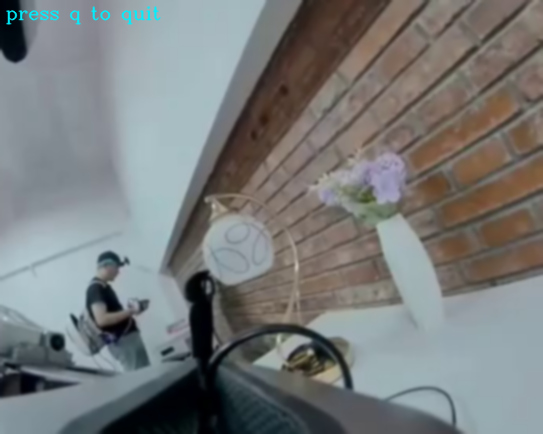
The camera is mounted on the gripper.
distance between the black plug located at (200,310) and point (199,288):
152 millimetres
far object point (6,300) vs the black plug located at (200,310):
point (6,300)
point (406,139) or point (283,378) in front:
point (283,378)
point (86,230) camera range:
2398 millimetres
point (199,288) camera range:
1279 millimetres
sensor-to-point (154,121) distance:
1057 millimetres
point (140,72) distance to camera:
1001 millimetres
